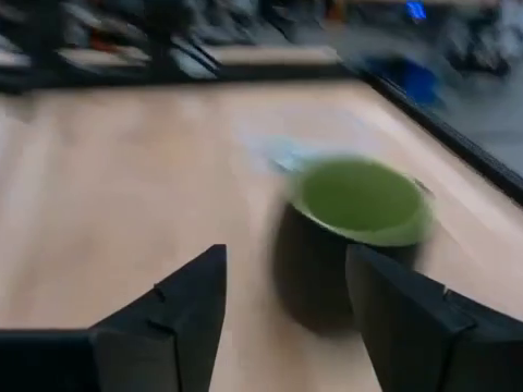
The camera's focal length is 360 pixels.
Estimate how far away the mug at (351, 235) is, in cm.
23.7
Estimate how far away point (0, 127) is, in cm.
43.6
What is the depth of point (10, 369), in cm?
3.6
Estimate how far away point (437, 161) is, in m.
0.45
